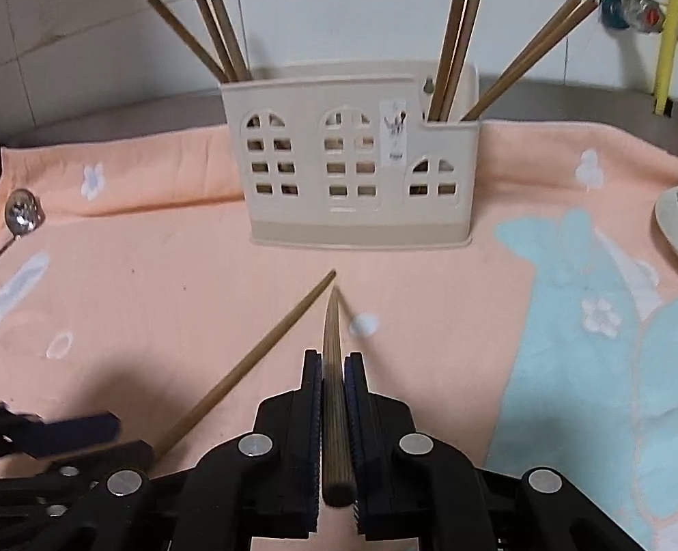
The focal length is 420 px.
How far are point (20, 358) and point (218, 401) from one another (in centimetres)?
18.6

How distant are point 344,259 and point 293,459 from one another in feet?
0.863

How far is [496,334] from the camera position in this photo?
262 millimetres

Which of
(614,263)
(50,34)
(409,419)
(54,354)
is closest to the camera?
(409,419)

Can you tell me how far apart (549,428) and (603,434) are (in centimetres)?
3.4

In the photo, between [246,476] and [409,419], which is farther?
[409,419]

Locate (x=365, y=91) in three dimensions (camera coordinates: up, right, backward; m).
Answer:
(0.123, 0.018, -0.263)

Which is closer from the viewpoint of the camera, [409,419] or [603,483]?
[409,419]

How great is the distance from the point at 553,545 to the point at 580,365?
0.215 meters

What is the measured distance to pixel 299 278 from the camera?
0.322 meters

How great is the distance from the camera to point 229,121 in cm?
29.8

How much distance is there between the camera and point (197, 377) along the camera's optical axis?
0.250 meters

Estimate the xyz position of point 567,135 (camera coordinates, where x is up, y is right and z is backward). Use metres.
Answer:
(0.138, 0.231, -0.360)

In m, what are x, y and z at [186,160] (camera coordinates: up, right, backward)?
(0.118, -0.159, -0.405)

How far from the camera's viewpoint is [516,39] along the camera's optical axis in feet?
1.117

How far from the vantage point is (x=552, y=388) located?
22.1cm

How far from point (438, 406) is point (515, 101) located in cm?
30.0

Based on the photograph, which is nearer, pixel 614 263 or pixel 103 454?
pixel 103 454

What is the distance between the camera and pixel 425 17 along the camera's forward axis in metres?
0.341

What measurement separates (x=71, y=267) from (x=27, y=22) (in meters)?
0.333

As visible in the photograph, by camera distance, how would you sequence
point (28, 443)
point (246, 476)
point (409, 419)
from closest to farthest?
point (246, 476) < point (409, 419) < point (28, 443)

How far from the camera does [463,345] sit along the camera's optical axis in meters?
0.257

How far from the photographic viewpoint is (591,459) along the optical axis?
0.588 feet
